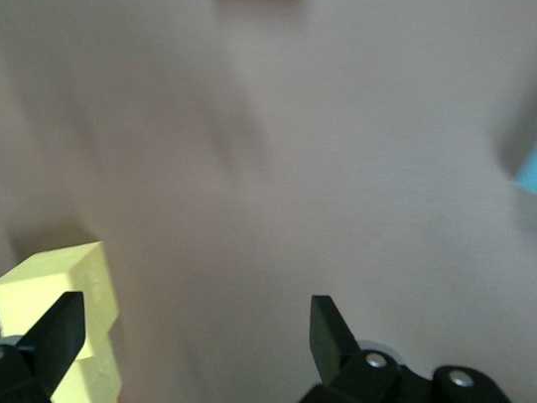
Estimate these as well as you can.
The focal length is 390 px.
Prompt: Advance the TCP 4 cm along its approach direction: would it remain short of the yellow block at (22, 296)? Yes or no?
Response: Yes.

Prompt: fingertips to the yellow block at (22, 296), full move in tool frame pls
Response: 12.2 cm left, 2.9 cm down, 8.5 cm forward.

